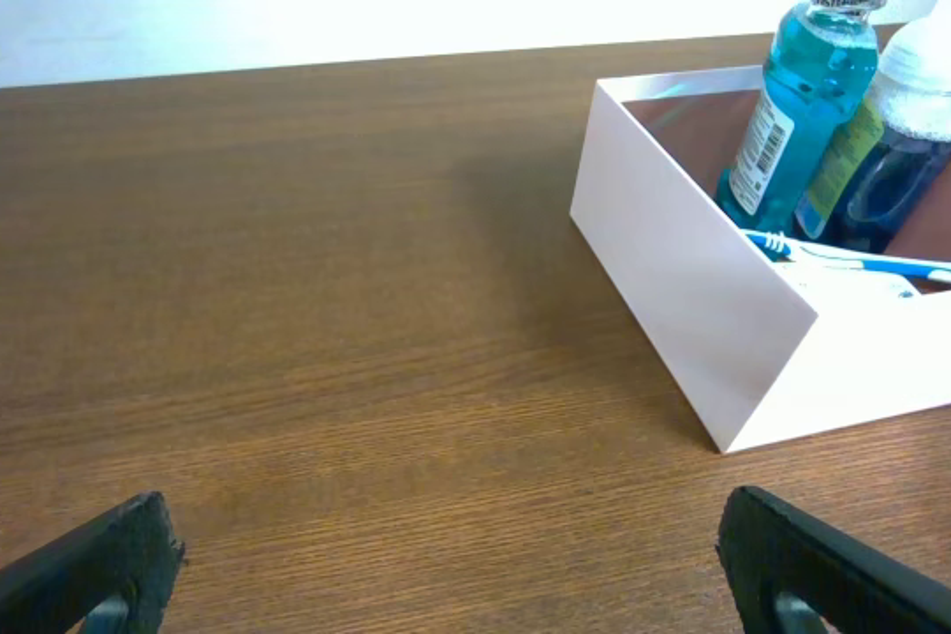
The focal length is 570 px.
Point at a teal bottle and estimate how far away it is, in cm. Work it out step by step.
Location: (823, 62)
Endpoints: (760, 93), (841, 124)
Span in the image = √((841 − 760)² + (124 − 93)²) = 87 px
Real span ≈ 4.1 cm
Distance from the camera = focal length × real span / span in the image = 570 × 4.1 / 87 = 26.9 cm
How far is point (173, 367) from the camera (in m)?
0.293
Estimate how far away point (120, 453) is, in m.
0.258
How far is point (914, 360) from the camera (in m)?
0.236
